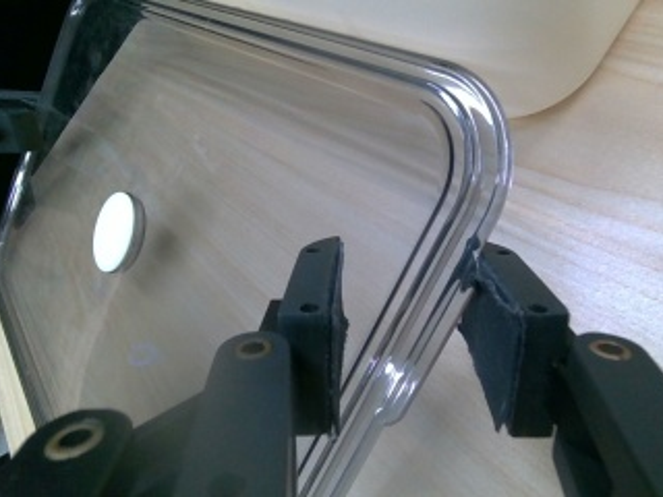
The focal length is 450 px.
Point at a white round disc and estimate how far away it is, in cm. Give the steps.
Location: (119, 222)
Edge pixels: (109, 273), (125, 194)
Size in pixels = sqrt((125 - 109)^2 + (273 - 194)^2) = 81 px
Actual size: about 3.9 cm
Distance = focal length * actual size / size in pixels = 450 * 3.9 / 81 = 21.7 cm
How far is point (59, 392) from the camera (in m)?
0.216
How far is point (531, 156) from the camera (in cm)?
13.4
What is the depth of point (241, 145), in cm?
20.8
